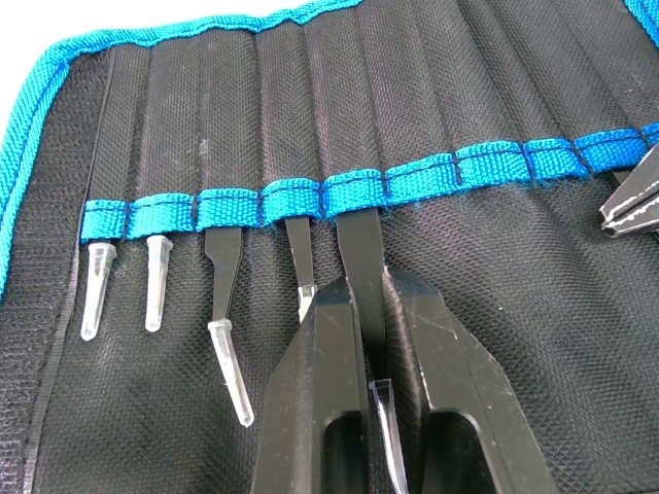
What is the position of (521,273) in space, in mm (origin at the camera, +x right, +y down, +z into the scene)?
(45, 6, 95)

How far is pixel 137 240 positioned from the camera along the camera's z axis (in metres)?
0.112

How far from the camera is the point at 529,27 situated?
0.437 ft

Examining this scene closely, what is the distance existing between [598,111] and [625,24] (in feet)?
0.127

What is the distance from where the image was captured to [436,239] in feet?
0.328

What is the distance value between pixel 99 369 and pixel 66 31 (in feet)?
0.444

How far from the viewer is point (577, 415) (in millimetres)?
83

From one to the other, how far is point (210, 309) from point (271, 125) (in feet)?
0.198

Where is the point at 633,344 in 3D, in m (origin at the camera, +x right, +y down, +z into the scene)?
(0.068, 0.022, 0.090)

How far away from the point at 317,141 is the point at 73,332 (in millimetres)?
84

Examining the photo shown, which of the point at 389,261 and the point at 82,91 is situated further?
the point at 82,91

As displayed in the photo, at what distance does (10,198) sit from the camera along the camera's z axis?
119 millimetres

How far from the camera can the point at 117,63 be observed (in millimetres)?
144

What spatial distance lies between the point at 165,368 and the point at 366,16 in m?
0.128

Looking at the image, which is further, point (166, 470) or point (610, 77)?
point (610, 77)

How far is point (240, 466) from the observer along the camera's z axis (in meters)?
0.087

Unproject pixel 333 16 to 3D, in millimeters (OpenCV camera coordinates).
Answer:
(1, -82, 143)

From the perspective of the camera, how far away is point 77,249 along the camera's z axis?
0.367 feet

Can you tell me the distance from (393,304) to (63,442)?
78mm

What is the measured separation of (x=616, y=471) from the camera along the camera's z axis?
0.260 feet

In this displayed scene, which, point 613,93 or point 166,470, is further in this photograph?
point 613,93
